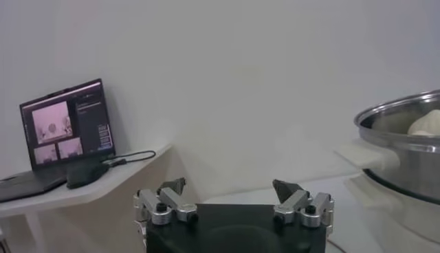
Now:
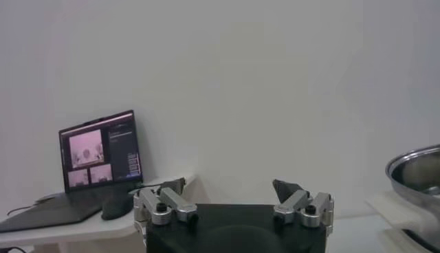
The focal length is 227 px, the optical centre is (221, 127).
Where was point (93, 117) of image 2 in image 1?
[57, 89]
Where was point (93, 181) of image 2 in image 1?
[62, 156]
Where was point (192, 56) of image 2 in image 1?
[162, 18]
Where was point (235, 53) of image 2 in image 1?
[208, 14]
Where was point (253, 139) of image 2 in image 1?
[228, 105]
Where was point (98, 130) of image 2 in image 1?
[64, 102]
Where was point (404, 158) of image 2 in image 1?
[373, 110]
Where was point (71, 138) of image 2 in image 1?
[34, 112]
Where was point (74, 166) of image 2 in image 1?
[40, 142]
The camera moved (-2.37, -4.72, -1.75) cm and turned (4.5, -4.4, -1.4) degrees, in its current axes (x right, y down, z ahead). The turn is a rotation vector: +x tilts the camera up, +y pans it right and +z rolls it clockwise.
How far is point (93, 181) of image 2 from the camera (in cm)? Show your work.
Match in image 1: (62, 156)
Lens distortion: small
Corrected for the turn = (62, 156) rotated by (-4.5, 4.4, 1.4) degrees = (84, 169)
Disparity in y = 169 − 181 = -12 px
Pixels from centre = 169 − 127 = 42 px
Depth = (focal length × move down − pixels from centre × move ahead) ÷ disparity = (227 × (-4.72) − 42 × (-1.75)) ÷ (-12) = (-1071.44 − (-73.5)) ÷ (-12) = -997.94 ÷ (-12) = 83.2 cm
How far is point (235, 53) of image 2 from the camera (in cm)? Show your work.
Match in image 1: (208, 14)
Lens distortion: small
Corrected for the turn = (208, 14) rotated by (-4.5, 4.4, 1.4) degrees = (228, 35)
Disparity in y = 35 − 53 = -18 px
Pixels from centre = 35 − 127 = -92 px
Depth = (focal length × move down − pixels from centre × move ahead) ÷ disparity = (227 × (-4.72) − (-92) × (-1.75)) ÷ (-18) = (-1071.44 − 161) ÷ (-18) = -1232.44 ÷ (-18) = 68.5 cm
